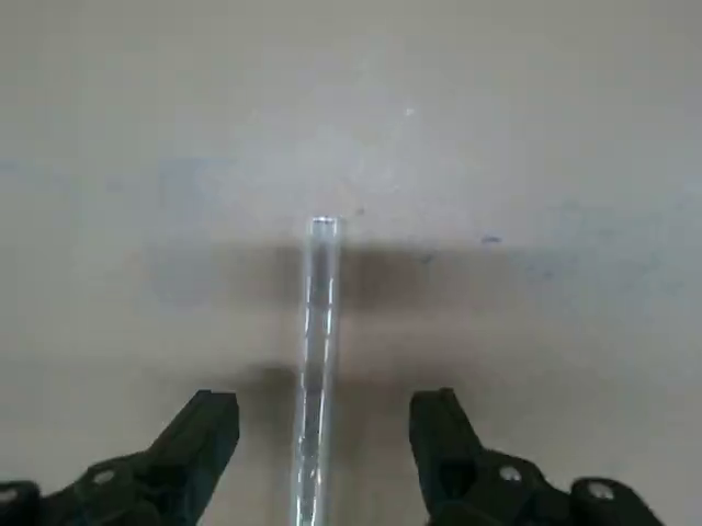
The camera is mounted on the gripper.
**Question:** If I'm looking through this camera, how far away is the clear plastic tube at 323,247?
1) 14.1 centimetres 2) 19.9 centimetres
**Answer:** 2

